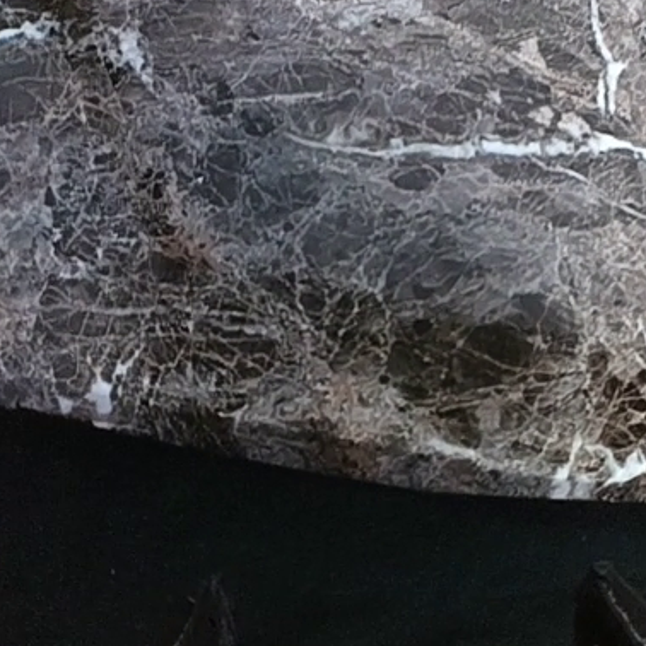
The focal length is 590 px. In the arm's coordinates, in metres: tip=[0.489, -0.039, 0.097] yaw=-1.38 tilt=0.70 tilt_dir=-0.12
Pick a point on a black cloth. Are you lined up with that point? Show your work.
Black cloth: at (110, 540)
Spot straight below the gripper: (341, 531)
Gap right in the picture ≈ -0.070 m
Gap up in the picture ≈ -0.006 m
Picture right, in the arm's axes = (cos(yaw), sin(yaw)) = (cos(-1.38), sin(-1.38)) = (0.190, -0.982)
Picture up, in the arm's axes = (-sin(yaw), cos(yaw)) = (0.982, 0.190)
Move = gap right × picture right + gap up × picture up = -0.070 × (0.190, -0.982) + (-0.006) × (0.982, 0.190) = (-0.019, 0.068) m
Goal = tip + move = (0.489, -0.039) + (-0.019, 0.068) = (0.470, 0.029) m
Distance to move = √((-0.019)² + 0.068²) = 0.071 m
Lined up (within 0.02 m)? 0.071 ≥ 0.02, so no
